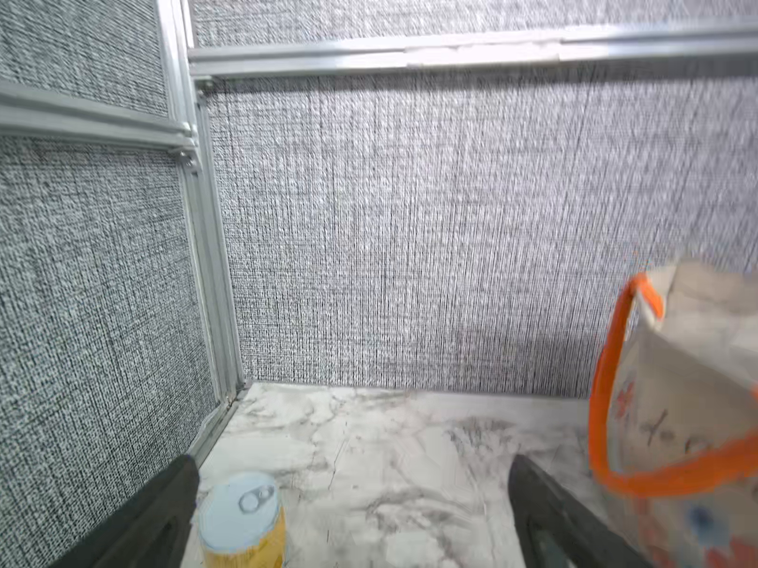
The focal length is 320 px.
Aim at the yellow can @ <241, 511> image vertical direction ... down
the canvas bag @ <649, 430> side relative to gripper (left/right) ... right
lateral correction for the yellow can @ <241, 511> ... left
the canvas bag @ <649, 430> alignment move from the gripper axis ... 228 mm right / 108 mm down
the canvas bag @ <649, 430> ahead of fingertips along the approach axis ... 105 mm
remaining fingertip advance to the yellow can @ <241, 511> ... 105 mm
